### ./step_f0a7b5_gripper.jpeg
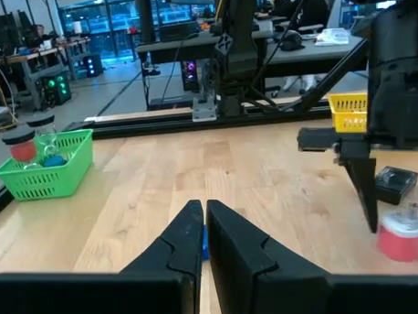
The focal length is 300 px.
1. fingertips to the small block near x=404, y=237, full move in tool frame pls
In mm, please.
189mm to the right, 95mm down, 118mm forward
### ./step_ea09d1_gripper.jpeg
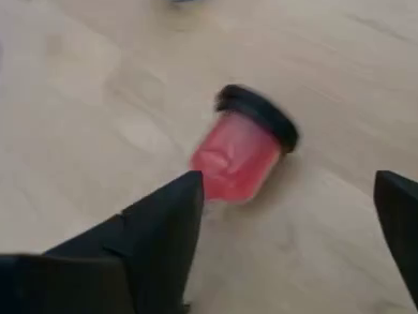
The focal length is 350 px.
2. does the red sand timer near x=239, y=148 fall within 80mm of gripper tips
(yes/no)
yes
